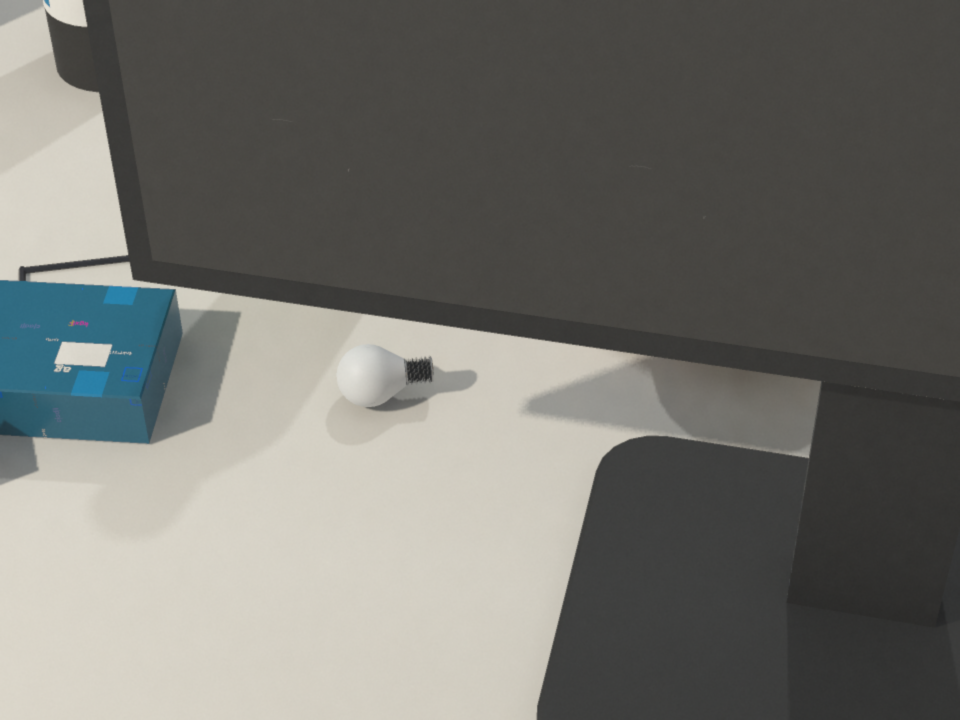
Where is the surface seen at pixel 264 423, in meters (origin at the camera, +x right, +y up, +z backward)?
(-0.091, -0.027, -0.789)

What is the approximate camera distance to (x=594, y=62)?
21.51 inches

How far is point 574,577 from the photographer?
713mm

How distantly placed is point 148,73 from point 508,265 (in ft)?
0.425

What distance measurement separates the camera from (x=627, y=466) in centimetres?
75.6

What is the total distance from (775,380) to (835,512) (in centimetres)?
14.8

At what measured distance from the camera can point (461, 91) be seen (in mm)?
564

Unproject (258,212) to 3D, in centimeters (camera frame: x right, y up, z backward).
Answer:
(-7.3, 4.9, -61.6)

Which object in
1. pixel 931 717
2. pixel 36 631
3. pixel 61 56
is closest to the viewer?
pixel 931 717

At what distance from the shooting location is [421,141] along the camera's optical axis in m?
0.581

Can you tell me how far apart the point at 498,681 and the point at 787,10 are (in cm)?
28.6

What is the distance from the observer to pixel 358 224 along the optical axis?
61.0 centimetres

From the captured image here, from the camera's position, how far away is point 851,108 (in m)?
0.537

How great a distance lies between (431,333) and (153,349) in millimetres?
125

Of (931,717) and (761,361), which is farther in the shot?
(931,717)

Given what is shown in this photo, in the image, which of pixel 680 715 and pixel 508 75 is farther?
pixel 680 715

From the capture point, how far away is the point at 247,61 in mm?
575

